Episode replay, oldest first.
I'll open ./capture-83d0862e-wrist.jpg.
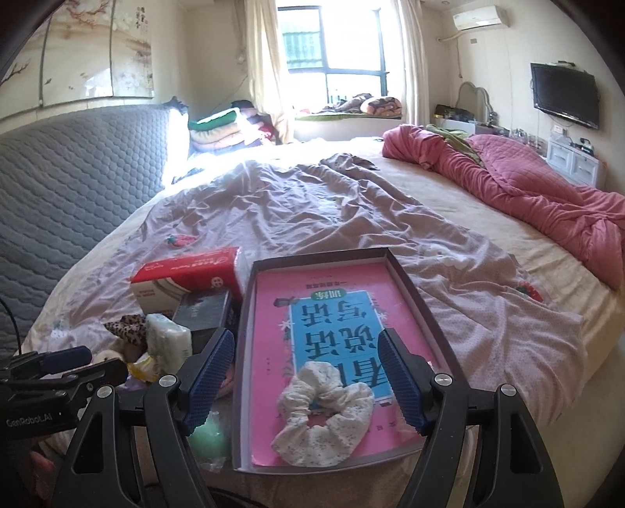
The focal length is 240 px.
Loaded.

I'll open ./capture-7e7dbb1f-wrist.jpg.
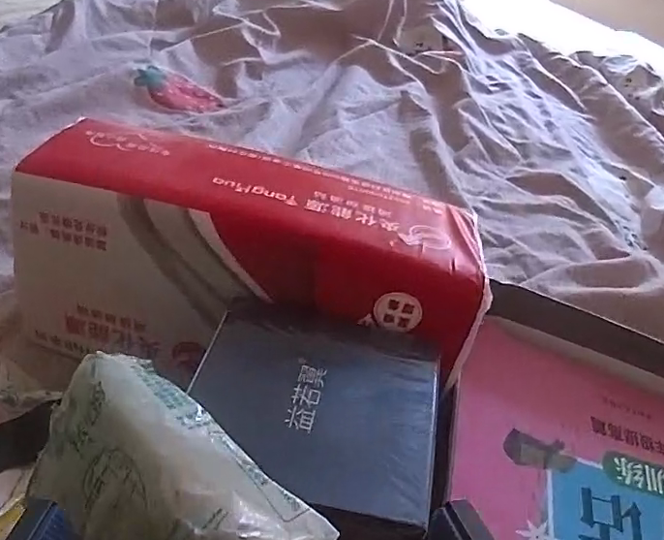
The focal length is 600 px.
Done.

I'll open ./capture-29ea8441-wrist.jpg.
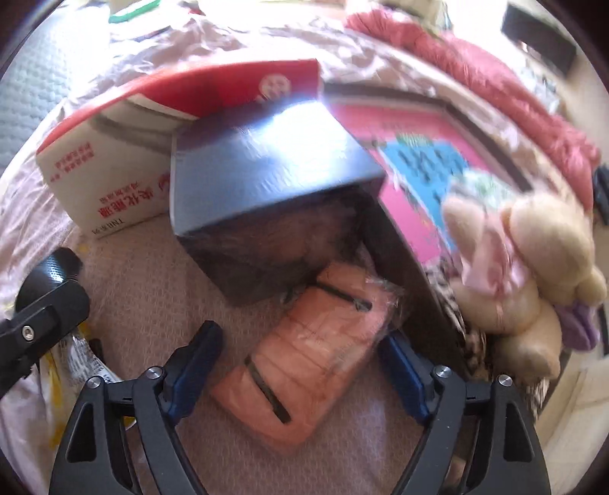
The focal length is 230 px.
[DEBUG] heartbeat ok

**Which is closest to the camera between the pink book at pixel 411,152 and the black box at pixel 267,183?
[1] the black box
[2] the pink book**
1

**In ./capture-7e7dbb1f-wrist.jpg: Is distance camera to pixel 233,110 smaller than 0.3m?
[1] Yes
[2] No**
2

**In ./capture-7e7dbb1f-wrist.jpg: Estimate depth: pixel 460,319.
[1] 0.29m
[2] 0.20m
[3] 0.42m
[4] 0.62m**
2

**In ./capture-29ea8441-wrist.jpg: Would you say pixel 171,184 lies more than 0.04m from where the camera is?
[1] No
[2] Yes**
2

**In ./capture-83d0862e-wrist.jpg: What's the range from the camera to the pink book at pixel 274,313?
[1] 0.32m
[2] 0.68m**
1

